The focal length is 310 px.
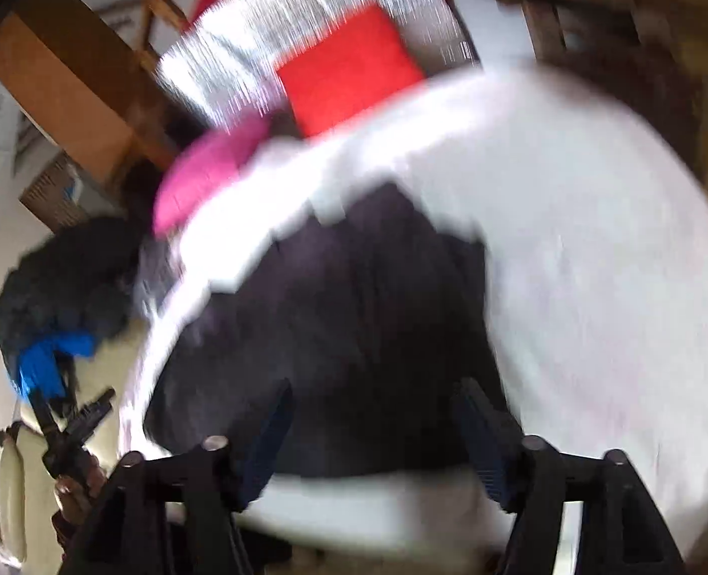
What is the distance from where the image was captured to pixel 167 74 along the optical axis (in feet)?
2.67

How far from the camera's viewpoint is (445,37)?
2.362 ft

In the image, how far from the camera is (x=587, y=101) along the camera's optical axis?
0.959ft

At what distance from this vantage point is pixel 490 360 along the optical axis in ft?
0.70

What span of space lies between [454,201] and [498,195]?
55 millimetres

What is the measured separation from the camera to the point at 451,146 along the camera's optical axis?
400 millimetres

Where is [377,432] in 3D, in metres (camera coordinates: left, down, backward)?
(-0.018, 0.117, -0.229)

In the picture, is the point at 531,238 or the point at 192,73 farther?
the point at 192,73

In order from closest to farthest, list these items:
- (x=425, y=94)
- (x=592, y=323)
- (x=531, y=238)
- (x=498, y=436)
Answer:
(x=498, y=436) < (x=592, y=323) < (x=531, y=238) < (x=425, y=94)

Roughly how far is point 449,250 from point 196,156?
78.0 centimetres

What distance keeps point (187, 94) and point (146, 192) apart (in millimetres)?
416

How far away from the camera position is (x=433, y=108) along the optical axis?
0.50 meters

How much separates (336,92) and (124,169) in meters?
0.89

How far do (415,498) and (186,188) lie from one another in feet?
2.83

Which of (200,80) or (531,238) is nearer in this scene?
(531,238)

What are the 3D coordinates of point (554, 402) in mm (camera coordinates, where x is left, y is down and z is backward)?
(-142, 81, -175)

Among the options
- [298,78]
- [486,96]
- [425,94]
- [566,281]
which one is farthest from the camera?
[298,78]

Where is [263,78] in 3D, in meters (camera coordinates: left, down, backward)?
(0.337, -0.757, -0.896)

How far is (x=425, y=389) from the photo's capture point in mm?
226

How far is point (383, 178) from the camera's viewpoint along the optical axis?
43.8 centimetres

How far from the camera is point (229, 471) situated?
0.07 meters

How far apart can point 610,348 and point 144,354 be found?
1.00 metres

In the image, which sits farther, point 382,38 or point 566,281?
point 382,38
